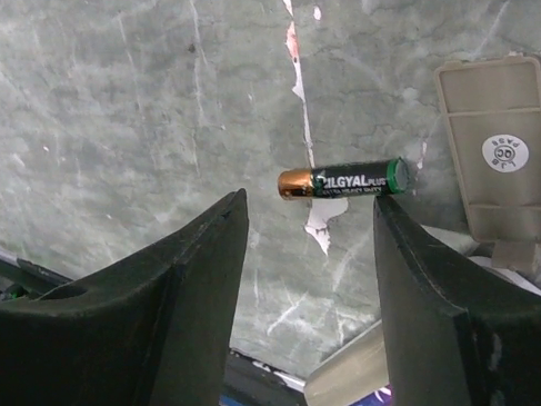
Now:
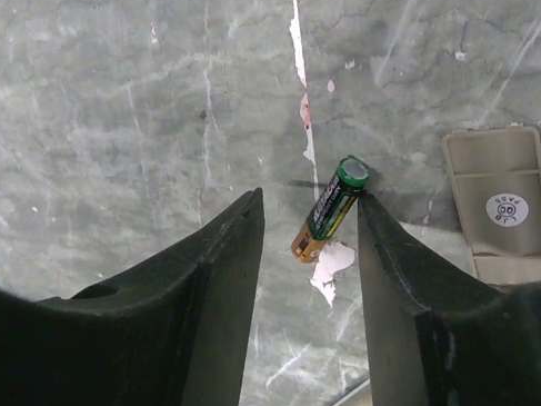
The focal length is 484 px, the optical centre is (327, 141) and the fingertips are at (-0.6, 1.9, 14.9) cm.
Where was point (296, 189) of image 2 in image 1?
[287, 129]
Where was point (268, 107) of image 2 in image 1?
[255, 38]
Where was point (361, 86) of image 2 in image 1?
[349, 12]
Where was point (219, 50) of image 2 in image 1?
out of view
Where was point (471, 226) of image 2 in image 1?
[467, 171]
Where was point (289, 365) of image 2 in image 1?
[288, 314]
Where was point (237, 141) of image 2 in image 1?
[226, 77]
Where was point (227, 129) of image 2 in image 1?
[216, 63]
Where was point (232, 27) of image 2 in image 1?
out of view
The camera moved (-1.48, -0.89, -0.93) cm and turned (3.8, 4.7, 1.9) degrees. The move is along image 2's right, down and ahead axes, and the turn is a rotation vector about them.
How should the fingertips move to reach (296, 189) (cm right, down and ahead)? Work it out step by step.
In image 1: (287, 129)
Lens distortion: small
With the camera's turn undone = (287, 129) rotated by (-3.8, -4.7, -1.9) degrees = (247, 163)
Shift in x = 247 - 296 = -49 px
Pixels from centre = 247 - 327 = -80 px
Depth = (focal length * move right - pixels from centre * move ahead) / shift = (484 * (-1.48) - (-80) * (-0.93)) / (-49) = (-716.32 - 74.4) / (-49) = -790.72 / (-49) = 16.1 cm
Right of the camera = (x - centre x) * depth / focal length = (296 - 327) * 16.1 / 484 = -1.0 cm
Down from the camera = (y - centre y) * depth / focal length = (189 - 141) * 16.1 / 484 = 1.6 cm
Offset = (right, down, depth) - fingertips = (-1.0, 1.6, 16.1) - (-0.6, 1.9, 14.9) = (-0.4, -0.3, 1.2) cm
Between the fingers? maybe
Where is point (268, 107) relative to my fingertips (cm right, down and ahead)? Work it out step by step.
In image 1: (255, 38)
Lens distortion: small
With the camera's turn undone = (255, 38) rotated by (-3.8, -4.7, -1.9) degrees = (212, 73)
Shift in x = 212 - 268 = -56 px
Pixels from centre = 212 - 327 = -115 px
Depth = (focal length * move right - pixels from centre * move ahead) / shift = (484 * (-1.48) - (-115) * (-0.93)) / (-56) = (-716.32 - 106.95) / (-56) = -823.27 / (-56) = 14.7 cm
Right of the camera = (x - centre x) * depth / focal length = (268 - 327) * 14.7 / 484 = -1.8 cm
Down from the camera = (y - centre y) * depth / focal length = (107 - 141) * 14.7 / 484 = -1.0 cm
Offset = (right, down, depth) - fingertips = (-1.8, -1.0, 14.7) - (-0.6, 1.9, 14.9) = (-1.2, -2.9, -0.2) cm
Between the fingers? no
